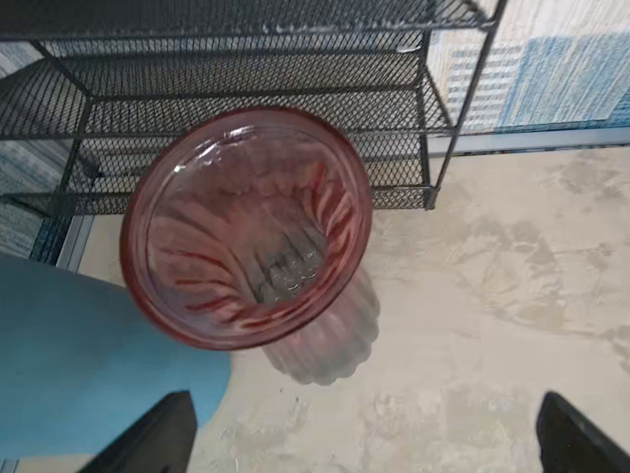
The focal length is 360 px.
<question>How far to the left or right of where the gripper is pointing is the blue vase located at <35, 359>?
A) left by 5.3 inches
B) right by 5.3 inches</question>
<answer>A</answer>
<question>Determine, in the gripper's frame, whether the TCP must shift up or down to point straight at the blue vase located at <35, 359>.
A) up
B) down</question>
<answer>B</answer>
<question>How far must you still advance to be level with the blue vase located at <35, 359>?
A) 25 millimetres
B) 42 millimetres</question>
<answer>B</answer>
